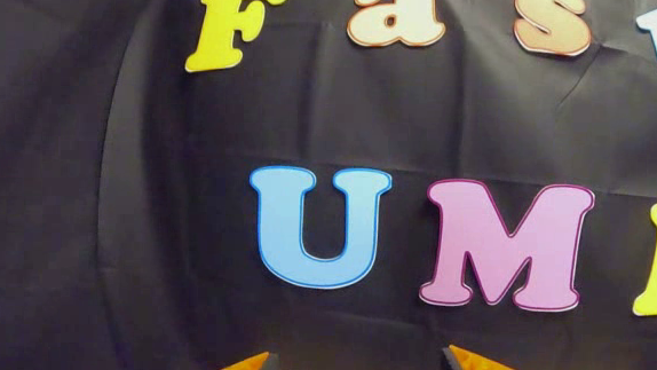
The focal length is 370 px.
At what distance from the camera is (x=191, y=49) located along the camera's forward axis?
932mm

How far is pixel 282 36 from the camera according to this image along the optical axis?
33.67 inches

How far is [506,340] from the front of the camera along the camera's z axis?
667mm

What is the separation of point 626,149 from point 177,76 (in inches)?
45.41

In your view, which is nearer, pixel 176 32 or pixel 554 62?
pixel 554 62

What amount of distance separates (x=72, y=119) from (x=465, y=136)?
95.6 centimetres

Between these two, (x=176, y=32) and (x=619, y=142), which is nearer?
(x=619, y=142)

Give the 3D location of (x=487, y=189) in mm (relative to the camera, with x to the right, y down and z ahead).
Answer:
(315, 9, 682)

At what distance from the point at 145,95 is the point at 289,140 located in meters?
0.486

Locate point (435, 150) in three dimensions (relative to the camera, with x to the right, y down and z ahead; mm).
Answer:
(219, -82, 728)

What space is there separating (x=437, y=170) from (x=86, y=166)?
0.869 m

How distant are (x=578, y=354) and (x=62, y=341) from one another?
124.7 centimetres

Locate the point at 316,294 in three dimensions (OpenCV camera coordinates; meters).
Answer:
(-0.031, 0.293, 0.825)

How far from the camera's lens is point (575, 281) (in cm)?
61.4

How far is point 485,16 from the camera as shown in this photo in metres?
0.694

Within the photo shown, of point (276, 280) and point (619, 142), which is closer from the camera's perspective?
point (619, 142)

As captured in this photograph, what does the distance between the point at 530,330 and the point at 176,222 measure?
0.949 meters

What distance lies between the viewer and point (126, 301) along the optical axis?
85.5 centimetres

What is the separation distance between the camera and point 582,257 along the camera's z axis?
2.005ft

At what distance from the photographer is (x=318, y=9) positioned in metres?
0.823

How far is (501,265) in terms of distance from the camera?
2.183ft
